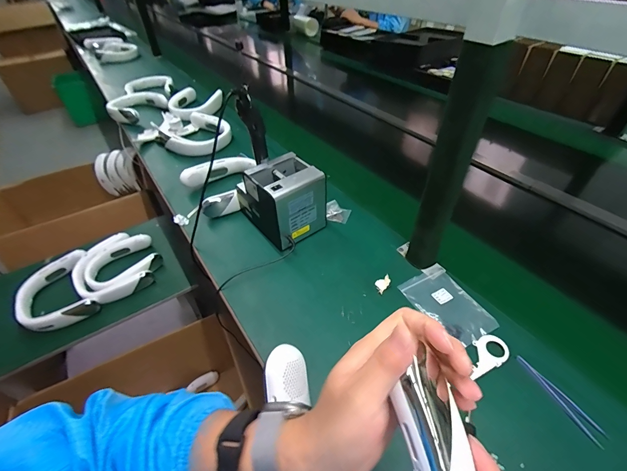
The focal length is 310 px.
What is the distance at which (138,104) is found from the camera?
125.2 cm

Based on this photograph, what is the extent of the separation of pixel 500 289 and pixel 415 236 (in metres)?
0.354

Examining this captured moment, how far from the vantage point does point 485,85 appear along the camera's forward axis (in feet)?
1.285

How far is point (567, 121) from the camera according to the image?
108.3 cm

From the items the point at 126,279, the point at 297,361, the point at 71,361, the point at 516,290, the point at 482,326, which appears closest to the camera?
the point at 297,361

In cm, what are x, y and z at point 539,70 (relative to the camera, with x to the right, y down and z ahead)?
(84.9, -62.0, 116.7)

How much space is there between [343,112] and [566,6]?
2.186m

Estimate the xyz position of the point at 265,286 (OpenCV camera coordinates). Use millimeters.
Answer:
(-95, 101, 617)

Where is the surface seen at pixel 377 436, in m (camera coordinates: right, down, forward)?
(0.042, 0.130, 0.201)

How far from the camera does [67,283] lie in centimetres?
97.1

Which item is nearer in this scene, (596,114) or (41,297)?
(41,297)

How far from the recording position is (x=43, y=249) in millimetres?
1337

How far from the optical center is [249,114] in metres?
0.634

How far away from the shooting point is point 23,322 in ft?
2.664

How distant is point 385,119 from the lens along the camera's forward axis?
8.265 feet

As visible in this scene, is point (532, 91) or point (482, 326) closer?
point (482, 326)

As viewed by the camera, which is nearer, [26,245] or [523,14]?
[523,14]

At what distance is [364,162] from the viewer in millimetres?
2697

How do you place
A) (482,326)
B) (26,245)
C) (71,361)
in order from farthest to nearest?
(26,245)
(71,361)
(482,326)

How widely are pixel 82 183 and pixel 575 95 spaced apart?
2.153m

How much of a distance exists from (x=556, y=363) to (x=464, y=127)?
0.577m

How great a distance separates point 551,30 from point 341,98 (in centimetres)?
208.5

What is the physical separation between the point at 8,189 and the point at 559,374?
2.114 meters
